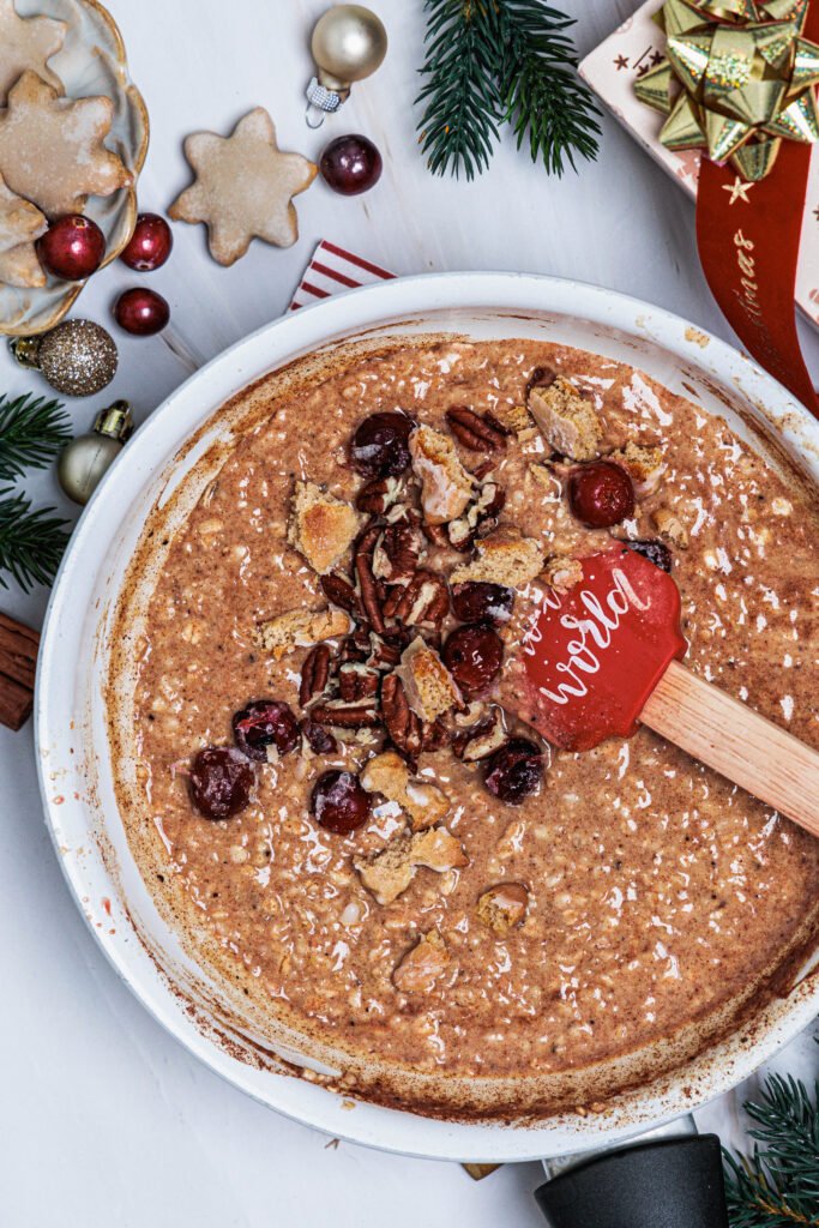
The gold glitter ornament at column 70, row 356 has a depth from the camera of 54.0 centimetres.
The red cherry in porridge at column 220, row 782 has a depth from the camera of 54.5 centimetres.
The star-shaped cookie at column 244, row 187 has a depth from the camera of 55.1 centimetres.
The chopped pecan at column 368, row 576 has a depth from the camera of 53.7 centimetres.
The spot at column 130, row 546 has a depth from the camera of 54.7 centimetres.
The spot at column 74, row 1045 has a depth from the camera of 57.7 centimetres.
